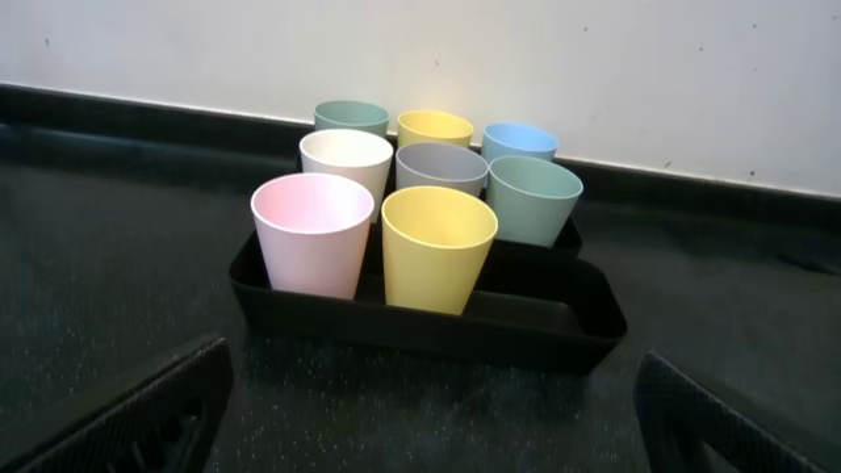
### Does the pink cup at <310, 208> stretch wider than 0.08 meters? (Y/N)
N

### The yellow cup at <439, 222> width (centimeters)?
6.4 centimeters

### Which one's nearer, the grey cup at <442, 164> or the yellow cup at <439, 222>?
The yellow cup

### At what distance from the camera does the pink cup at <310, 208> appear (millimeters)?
309 millimeters

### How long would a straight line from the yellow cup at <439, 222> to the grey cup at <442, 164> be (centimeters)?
9.1 centimeters

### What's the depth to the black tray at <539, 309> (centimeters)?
34.8 centimeters

